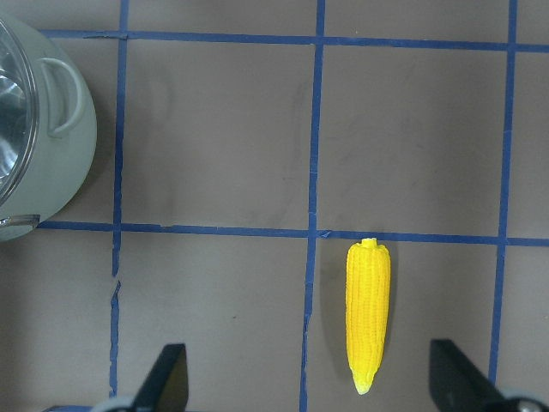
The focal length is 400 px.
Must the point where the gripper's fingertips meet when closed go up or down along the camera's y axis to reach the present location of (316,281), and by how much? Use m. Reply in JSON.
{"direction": "down", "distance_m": 0.035}

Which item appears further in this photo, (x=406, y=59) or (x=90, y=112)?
(x=406, y=59)

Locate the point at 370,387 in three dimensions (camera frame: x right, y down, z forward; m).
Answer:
(0.113, 0.216, 0.477)

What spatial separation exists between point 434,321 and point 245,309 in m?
0.235

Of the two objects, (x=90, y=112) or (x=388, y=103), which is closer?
(x=90, y=112)

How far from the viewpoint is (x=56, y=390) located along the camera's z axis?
0.504m

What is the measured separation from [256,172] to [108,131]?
18.8 cm

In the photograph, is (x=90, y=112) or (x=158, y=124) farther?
(x=158, y=124)

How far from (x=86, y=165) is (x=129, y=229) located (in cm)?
9.4

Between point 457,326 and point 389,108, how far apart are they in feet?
0.924

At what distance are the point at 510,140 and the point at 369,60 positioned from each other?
0.646 ft

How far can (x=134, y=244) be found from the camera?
1.621ft

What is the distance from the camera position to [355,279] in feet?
1.488

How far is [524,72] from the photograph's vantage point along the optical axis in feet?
1.564

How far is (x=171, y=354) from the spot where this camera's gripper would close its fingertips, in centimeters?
5.5

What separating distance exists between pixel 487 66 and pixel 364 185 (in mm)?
205

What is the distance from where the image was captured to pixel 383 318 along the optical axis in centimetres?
45.9

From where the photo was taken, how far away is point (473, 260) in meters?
0.489

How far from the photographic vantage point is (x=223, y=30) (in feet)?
1.577

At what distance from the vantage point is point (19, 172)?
1.184 ft

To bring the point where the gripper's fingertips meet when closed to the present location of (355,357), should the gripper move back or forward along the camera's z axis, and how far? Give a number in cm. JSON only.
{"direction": "forward", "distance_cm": 30.3}

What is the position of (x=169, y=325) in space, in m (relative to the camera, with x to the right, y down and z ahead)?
(-0.133, 0.148, 0.498)

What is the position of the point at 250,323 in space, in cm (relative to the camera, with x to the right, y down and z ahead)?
(-3.2, 14.4, 49.7)

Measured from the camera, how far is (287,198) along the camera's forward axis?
0.489m

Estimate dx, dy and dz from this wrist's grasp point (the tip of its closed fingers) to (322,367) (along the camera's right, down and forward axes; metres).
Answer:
(0.046, 0.143, 0.338)
